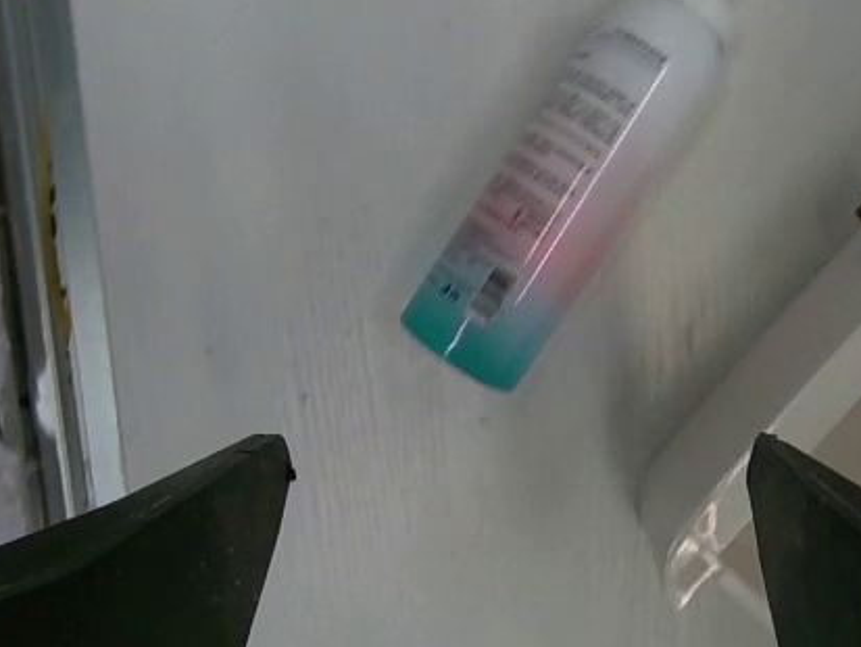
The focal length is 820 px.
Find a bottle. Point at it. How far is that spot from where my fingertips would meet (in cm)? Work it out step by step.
Where the fingertips would meet: at (516, 454), depth ≈ 14.9 cm
Bottle: at (630, 90), depth ≈ 24.0 cm
Forward = object depth - fingertip depth = 24.0 - 14.9 = 9.1 cm
Right of the fingertips ≈ 3.0 cm
Down from the fingertips ≈ -9.7 cm
Total distance = sqrt(forward^2 + right^2 + down^2) = sqrt(9.1^2 + 3.0^2 + (-9.7)^2) = 13.6 cm
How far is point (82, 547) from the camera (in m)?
0.09
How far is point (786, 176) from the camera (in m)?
0.28
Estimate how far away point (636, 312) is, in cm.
29.1
